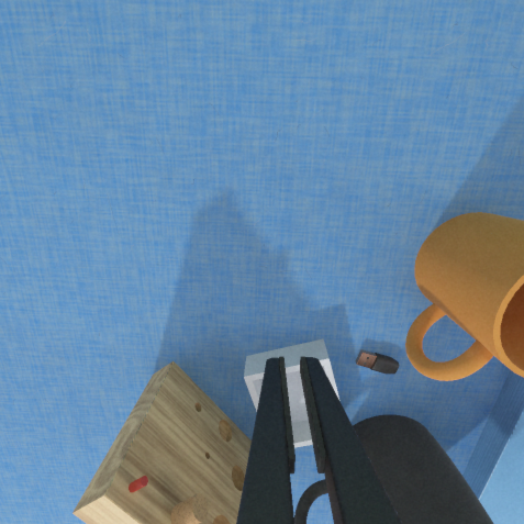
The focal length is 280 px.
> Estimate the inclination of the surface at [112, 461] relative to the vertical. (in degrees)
0 deg
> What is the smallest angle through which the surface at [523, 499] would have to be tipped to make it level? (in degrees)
0 deg
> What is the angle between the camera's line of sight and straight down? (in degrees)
19 deg
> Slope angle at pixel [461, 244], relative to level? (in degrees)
90 deg
